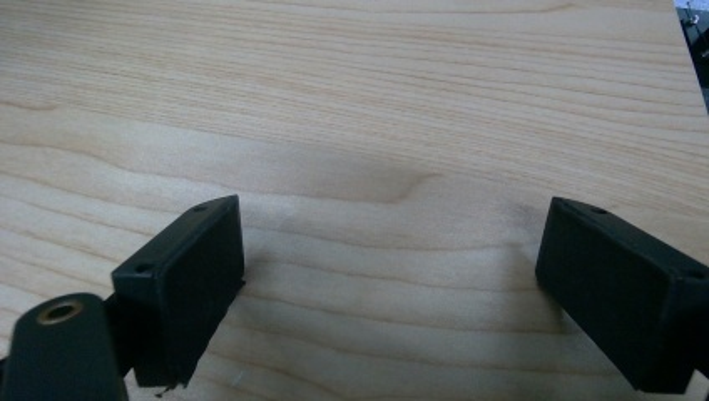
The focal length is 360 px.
Guess how far the point at (320, 335) is from the lens. Give it in m.
=> about 0.093 metres
Which of the point at (647, 246) and the point at (443, 139) is at the front, depth-wise?
=> the point at (647, 246)
What depth does the camera see the point at (423, 69) at? Give it in m.
=> about 0.137 metres
Depth of the point at (71, 96) from the viewer? Give it in m.
=> about 0.133 metres
Guess how far the point at (76, 241) is from the lens. Give it in m.
=> about 0.106 metres
Report the depth value at the point at (497, 329). Give it in m.
=> about 0.093 metres
